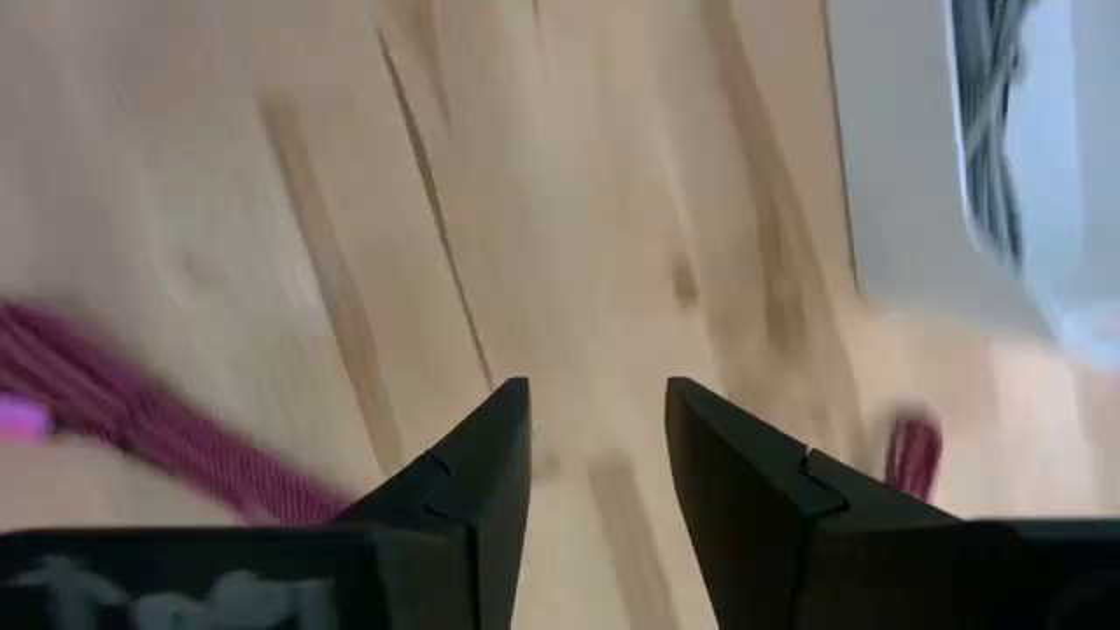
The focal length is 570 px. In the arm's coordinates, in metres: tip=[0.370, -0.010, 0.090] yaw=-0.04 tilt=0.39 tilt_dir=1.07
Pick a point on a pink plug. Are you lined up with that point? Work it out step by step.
Pink plug: at (28, 422)
Where the gripper would land: (536, 358)
Error right in the image ~ -0.146 m
Error up in the image ~ -0.014 m
Image right, in the arm's axes = (cos(yaw), sin(yaw)) = (cos(-0.04), sin(-0.04)) = (0.999, -0.040)
Image up, in the arm's axes = (-sin(yaw), cos(yaw)) = (0.040, 0.999)
Move = error right * image right + error up * image up = -0.146 * (0.999, -0.040) + (-0.014) * (0.040, 0.999) = (-0.146, -0.008) m
Target = tip + move = (0.370, -0.010) + (-0.146, -0.008) = (0.224, -0.018) m
Length of the move = sqrt((-0.146)**2 + (-0.008)**2) = 0.146 m
Lined up (within 0.02 m)? 0.146 >= 0.02, so no
